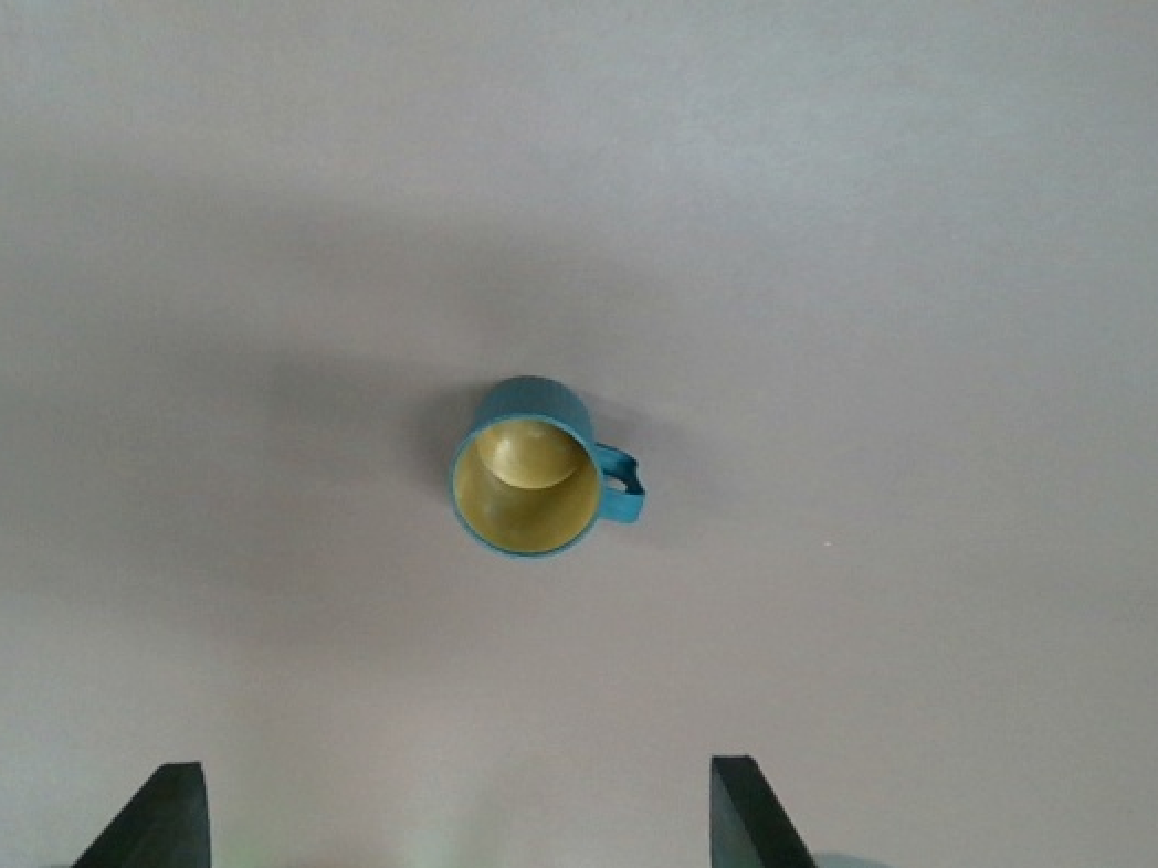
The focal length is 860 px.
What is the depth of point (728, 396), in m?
0.520
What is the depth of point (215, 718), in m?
0.628
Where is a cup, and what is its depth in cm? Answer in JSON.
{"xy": [533, 480], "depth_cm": 54.1}
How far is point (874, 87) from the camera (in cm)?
45.7
